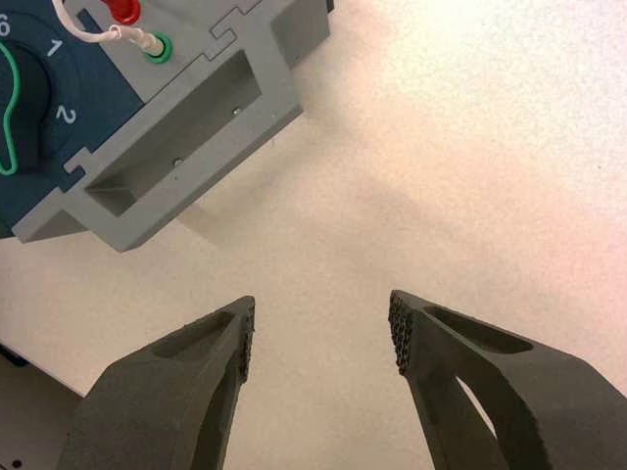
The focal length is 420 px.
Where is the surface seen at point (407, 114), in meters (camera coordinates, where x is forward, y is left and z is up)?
(0.275, -0.061, 0.079)

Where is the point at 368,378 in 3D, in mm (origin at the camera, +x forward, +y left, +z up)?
(296, -39, -102)

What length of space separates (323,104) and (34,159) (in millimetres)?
172

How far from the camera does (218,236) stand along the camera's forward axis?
29.6 centimetres

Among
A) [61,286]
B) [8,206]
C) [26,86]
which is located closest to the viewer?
[26,86]

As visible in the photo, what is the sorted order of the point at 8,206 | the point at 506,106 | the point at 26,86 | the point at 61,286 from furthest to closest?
the point at 61,286 > the point at 506,106 > the point at 8,206 > the point at 26,86

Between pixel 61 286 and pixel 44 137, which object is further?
pixel 61 286

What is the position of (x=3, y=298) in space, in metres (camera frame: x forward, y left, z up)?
(0.318, 0.245, -0.050)

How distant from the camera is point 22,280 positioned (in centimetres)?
31.5

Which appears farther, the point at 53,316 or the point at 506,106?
the point at 53,316

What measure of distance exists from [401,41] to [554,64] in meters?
0.10

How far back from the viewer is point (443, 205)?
27.9 centimetres

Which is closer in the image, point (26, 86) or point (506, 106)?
point (26, 86)

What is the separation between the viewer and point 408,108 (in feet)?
0.90

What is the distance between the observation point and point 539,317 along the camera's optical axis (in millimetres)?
281

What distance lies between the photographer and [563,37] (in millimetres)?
262

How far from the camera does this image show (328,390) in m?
0.30

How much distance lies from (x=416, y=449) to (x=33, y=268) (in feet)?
1.04

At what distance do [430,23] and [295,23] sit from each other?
10.3 centimetres

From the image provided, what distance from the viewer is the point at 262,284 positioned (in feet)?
0.97

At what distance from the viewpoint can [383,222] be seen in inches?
11.19

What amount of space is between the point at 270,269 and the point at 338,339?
69mm

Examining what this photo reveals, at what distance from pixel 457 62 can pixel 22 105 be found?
24.6cm
